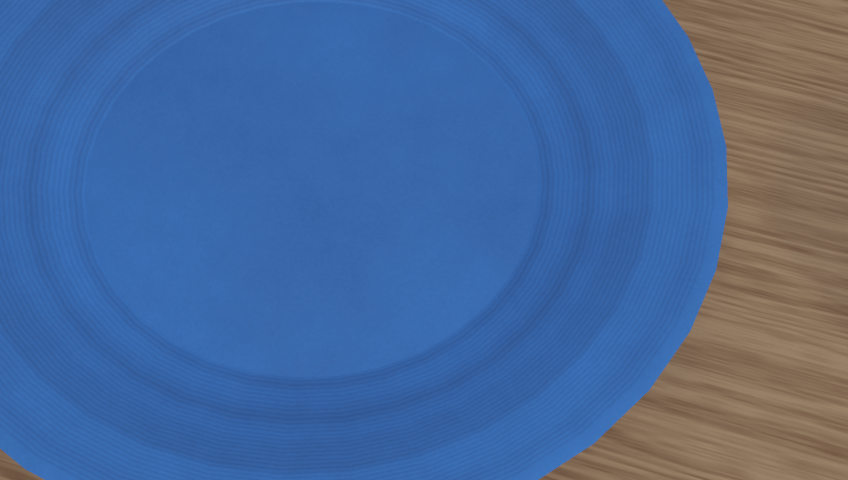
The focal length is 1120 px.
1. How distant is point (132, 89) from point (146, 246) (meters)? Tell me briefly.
Roughly 0.048 m in a straight line.
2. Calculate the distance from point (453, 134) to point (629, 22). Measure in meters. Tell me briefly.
About 0.054 m.
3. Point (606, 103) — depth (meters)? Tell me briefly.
Point (606, 103) sits about 0.284 m away.
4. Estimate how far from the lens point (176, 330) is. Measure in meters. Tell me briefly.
0.256 m from the camera.
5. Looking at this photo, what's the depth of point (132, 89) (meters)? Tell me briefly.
The depth is 0.291 m.
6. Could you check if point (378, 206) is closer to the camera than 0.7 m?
Yes
